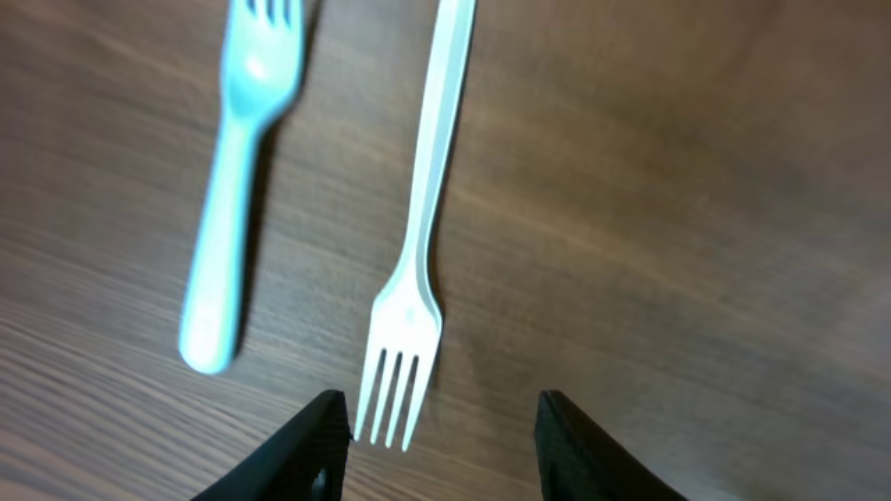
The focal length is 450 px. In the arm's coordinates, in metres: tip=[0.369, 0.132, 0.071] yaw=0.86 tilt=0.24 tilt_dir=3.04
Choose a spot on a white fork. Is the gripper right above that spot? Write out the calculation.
White fork: at (407, 317)
Going straight down, the gripper lands at: (471, 294)
Gap right in the picture ≈ -0.023 m
Gap up in the picture ≈ -0.010 m
Picture right, in the arm's axes = (cos(yaw), sin(yaw)) = (cos(0.86), sin(0.86)) = (0.652, 0.758)
Picture up, in the arm's axes = (-sin(yaw), cos(yaw)) = (-0.758, 0.652)
Move = gap right × picture right + gap up × picture up = -0.023 × (0.652, 0.758) + (-0.010) × (-0.758, 0.652) = (-0.007, -0.024) m
Goal = tip + move = (0.369, 0.132) + (-0.007, -0.024) = (0.362, 0.108) m
Distance to move = √((-0.007)² + (-0.024)²) = 0.025 m
Lined up (within 0.02 m)? 0.025 ≥ 0.02, so no
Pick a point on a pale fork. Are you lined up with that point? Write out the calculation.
Pale fork: at (261, 64)
Going straight down, the gripper lands at: (471, 294)
Gap right in the picture ≈ -0.069 m
Gap up in the picture ≈ 0.078 m
Picture right, in the arm's axes = (cos(yaw), sin(yaw)) = (cos(0.86), sin(0.86)) = (0.652, 0.758)
Picture up, in the arm's axes = (-sin(yaw), cos(yaw)) = (-0.758, 0.652)
Move = gap right × picture right + gap up × picture up = -0.069 × (0.652, 0.758) + 0.078 × (-0.758, 0.652) = (-0.104, -0.001) m
Goal = tip + move = (0.369, 0.132) + (-0.104, -0.001) = (0.265, 0.131) m
Distance to move = √((-0.104)² + (-0.001)²) = 0.104 m
Lined up (within 0.02 m)? 0.104 ≥ 0.02, so no
